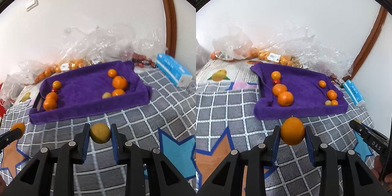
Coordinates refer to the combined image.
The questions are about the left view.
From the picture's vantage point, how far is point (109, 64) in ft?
1.171

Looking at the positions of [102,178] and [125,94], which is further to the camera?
[125,94]

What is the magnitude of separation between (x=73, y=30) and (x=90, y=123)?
39.3 cm

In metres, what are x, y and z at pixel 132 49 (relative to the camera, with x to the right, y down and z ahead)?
(0.151, -0.215, 0.347)

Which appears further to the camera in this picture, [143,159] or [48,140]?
[48,140]

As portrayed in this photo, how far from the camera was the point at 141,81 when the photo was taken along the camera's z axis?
0.233 metres

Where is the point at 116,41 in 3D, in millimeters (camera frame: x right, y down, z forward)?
(77, -243, 336)

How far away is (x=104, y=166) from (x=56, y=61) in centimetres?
52.1

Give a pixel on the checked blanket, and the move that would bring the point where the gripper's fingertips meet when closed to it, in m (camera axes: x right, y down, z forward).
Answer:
(166,108), offset (0.168, -0.018, 0.060)

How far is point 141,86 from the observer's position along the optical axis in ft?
0.728

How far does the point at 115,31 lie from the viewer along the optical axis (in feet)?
1.338

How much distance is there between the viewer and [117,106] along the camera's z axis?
0.217m

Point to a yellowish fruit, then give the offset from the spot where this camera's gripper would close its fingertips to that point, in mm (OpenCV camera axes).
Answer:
(100, 133), offset (-2, -2, -25)

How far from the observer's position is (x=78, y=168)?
0.133 m

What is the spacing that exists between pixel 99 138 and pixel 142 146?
0.104 meters

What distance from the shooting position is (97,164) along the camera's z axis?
0.447ft

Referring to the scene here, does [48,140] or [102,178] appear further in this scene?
[48,140]

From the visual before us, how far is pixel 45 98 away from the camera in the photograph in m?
0.284

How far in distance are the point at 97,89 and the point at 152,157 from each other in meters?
0.252
